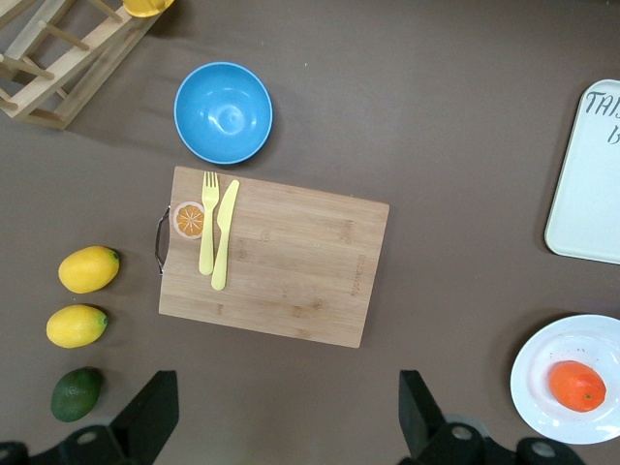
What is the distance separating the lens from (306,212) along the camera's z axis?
1.879 feet

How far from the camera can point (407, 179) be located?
0.581 meters

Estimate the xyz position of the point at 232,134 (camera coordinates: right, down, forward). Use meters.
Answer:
(-0.119, -0.153, 0.558)

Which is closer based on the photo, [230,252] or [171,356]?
[230,252]

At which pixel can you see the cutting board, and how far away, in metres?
(273,256), 0.584 metres

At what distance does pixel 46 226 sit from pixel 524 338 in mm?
802

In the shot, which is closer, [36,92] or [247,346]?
[36,92]

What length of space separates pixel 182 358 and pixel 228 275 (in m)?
0.172

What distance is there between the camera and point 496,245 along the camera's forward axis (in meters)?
0.598

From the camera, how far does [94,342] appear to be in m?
0.623

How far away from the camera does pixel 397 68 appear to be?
0.554 m

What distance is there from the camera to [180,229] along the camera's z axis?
0.576 metres

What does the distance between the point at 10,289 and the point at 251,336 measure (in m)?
0.401

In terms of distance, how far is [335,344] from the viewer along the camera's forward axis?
2.002ft

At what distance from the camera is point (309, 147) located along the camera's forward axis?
0.572 meters

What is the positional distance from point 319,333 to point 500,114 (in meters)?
0.440

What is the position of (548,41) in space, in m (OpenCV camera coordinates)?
(0.347, -0.288, 0.548)

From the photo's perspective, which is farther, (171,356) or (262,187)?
(171,356)
